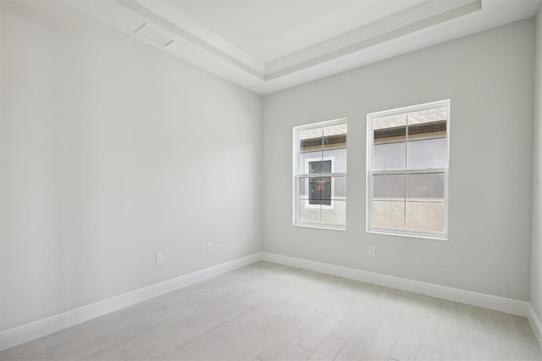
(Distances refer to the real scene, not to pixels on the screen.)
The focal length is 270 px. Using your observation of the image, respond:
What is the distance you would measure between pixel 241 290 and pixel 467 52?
3.59 m

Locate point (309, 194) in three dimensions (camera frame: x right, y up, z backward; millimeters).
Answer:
(606, -220, -4191)

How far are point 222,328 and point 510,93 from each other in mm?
3478

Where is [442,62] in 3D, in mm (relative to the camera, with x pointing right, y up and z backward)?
(1881, 1296, -2922)

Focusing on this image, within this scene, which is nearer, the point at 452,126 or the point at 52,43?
the point at 52,43

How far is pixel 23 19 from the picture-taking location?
2121mm

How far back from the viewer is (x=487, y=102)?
269 cm

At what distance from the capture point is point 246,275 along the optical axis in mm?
3678

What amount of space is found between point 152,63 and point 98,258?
211 cm

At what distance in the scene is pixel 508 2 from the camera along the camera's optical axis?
2275 mm

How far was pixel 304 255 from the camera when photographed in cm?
402

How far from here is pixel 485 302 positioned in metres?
2.67

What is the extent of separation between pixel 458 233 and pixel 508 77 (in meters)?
1.61

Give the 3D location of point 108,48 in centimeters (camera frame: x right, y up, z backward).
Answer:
(-160, 130, -263)

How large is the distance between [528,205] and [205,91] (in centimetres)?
376

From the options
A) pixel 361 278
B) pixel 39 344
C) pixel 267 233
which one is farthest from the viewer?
pixel 267 233

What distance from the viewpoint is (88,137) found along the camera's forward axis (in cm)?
249

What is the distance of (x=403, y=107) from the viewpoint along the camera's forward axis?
3.19 meters

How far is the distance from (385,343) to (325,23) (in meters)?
3.12

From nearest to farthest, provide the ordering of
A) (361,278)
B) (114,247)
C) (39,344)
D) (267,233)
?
1. (39,344)
2. (114,247)
3. (361,278)
4. (267,233)

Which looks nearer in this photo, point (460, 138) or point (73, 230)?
point (73, 230)

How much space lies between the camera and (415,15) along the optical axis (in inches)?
105
